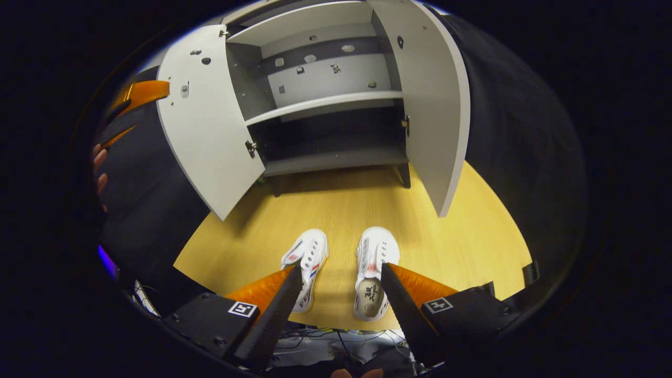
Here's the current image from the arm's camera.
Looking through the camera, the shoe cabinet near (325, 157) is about 52.5cm away.
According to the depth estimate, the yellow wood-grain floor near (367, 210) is 48.4cm from the camera.
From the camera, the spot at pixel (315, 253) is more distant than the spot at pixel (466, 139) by 17.0cm.
